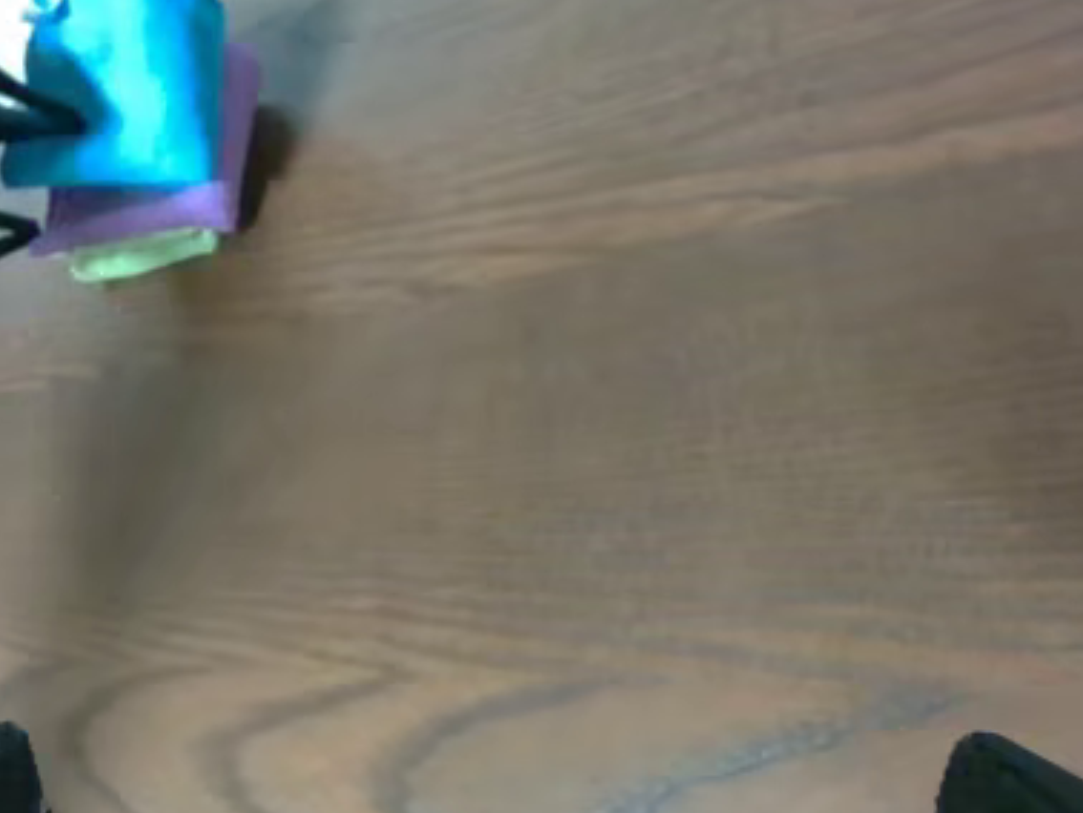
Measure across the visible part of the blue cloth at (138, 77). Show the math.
Real span ≈ 11.0 cm
Endpoints: (27, 70), (218, 83)
Apparent span = √((218 − 27)² + (83 − 70)²) = 191 px
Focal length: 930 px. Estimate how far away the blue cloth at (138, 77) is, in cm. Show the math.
Distance = focal length × real span ÷ apparent span = 930 × 11.0 ÷ 191 = 53.6 cm
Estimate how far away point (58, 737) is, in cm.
46.8
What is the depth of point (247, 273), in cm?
54.1
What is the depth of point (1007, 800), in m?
0.082
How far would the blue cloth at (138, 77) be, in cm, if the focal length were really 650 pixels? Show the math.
Distance = focal length × real span ÷ apparent span = 650 × 11.0 ÷ 191 = 37.4 cm
